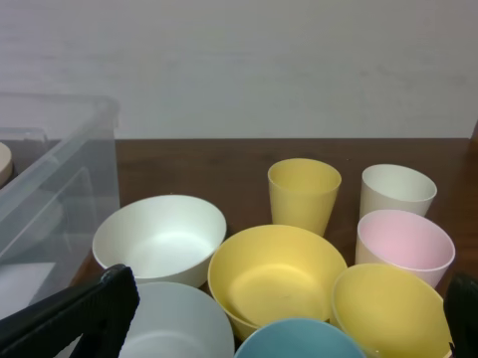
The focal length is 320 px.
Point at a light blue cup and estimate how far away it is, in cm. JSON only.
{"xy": [296, 337], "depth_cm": 19.4}
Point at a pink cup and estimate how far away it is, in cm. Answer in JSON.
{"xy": [402, 240], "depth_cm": 30.6}
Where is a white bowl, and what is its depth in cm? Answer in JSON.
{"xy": [161, 237], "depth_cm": 35.6}
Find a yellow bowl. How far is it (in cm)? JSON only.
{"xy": [276, 265], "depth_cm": 33.4}
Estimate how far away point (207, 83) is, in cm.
56.5
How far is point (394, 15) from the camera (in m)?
0.56
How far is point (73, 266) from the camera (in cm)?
31.2
